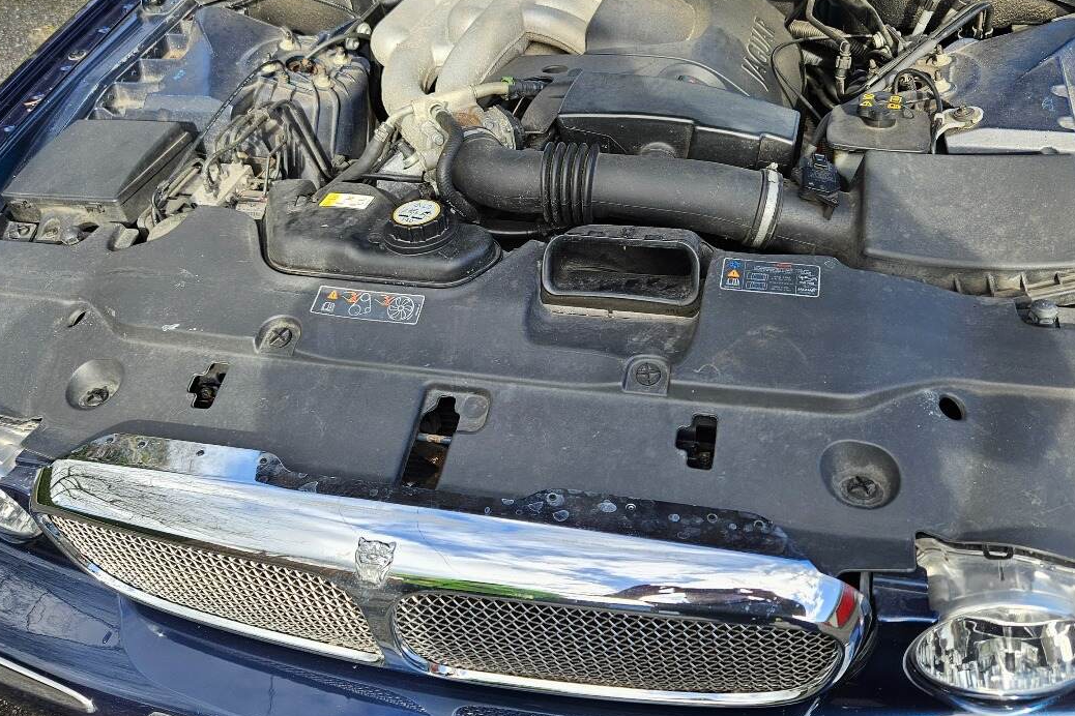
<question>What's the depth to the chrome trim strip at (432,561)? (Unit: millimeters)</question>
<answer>Looks like 1009 mm.</answer>
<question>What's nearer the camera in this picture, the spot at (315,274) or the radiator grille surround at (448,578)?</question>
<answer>That would be the radiator grille surround at (448,578).</answer>
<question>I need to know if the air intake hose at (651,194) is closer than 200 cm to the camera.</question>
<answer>yes</answer>
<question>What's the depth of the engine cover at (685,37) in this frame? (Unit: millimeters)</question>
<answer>1546 mm from the camera.</answer>
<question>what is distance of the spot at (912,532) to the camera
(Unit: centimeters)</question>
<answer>101.7 cm, roughly.</answer>
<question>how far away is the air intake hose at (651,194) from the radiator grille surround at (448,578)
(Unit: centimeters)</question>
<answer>Estimated: 43.6 cm.</answer>
